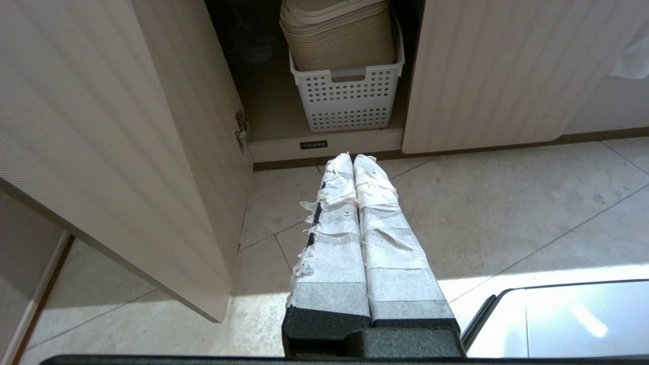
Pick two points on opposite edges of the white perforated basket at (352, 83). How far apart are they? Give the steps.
Real size ≈ 24.9 cm
Opposite edges: (301, 100), (401, 68)
Size in the image = √((401 − 301)² + (100 − 68)²) = 105 px
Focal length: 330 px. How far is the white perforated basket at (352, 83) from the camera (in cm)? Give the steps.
Depth = focal length × real size ÷ size in the image = 330 × 24.9 ÷ 105 = 78.3 cm
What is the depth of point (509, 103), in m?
0.754
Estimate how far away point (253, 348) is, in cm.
68.4
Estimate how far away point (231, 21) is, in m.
1.118
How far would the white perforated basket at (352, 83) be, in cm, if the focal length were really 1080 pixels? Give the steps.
Depth = focal length × real size ÷ size in the image = 1080 × 24.9 ÷ 105 = 256.1 cm
